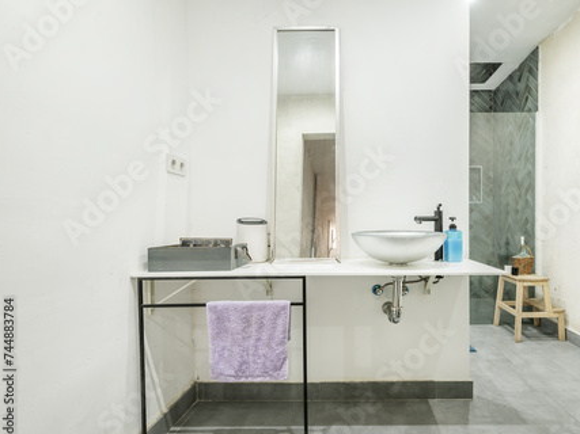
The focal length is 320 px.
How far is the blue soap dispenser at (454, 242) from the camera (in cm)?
166.3
